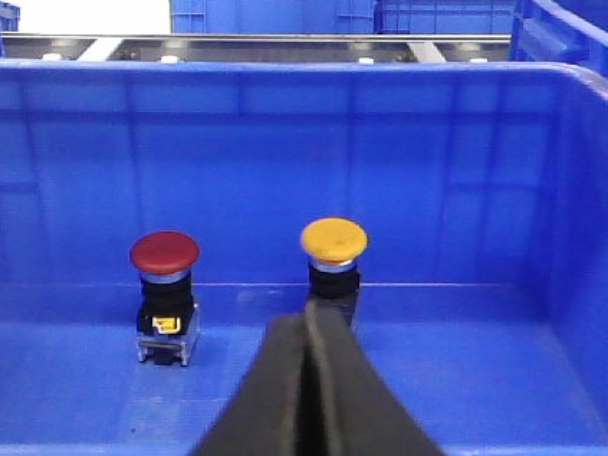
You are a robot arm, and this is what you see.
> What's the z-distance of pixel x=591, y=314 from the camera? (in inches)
16.3 in.
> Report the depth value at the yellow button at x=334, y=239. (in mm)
410 mm.
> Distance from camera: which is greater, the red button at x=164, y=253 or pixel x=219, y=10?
Pixel x=219, y=10.
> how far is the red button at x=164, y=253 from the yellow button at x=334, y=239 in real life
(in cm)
9.7 cm.
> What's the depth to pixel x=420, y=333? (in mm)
464 mm.
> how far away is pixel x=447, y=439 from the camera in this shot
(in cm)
38.9 cm.
